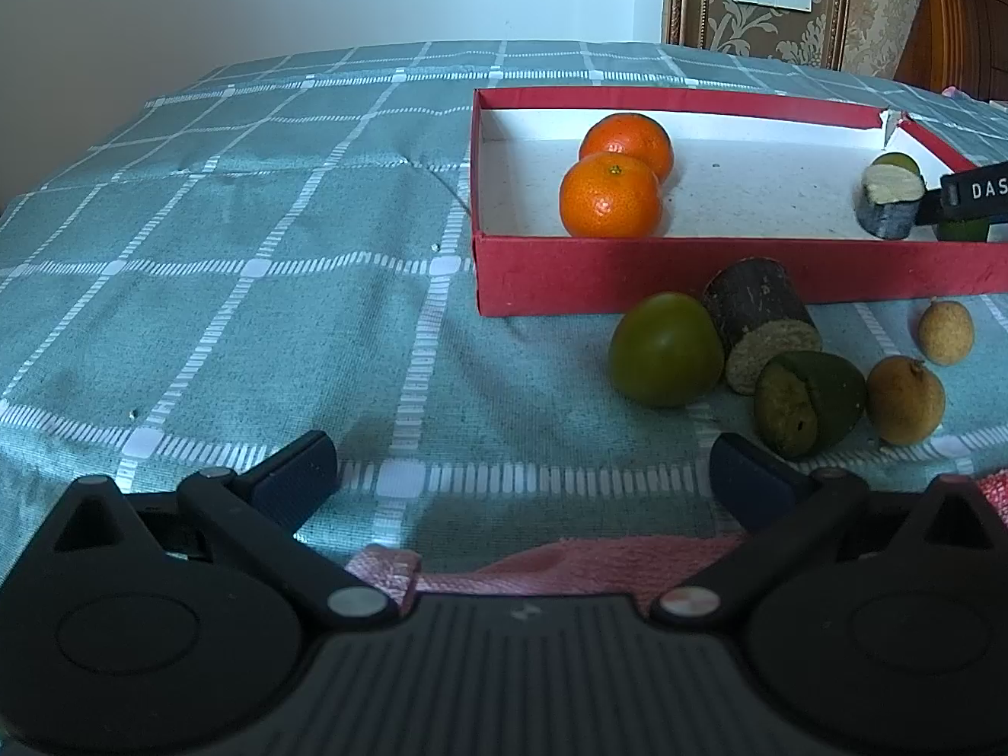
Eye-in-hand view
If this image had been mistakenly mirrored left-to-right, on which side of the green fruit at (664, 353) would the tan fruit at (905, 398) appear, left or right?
left

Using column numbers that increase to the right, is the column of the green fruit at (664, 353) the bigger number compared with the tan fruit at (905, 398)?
no

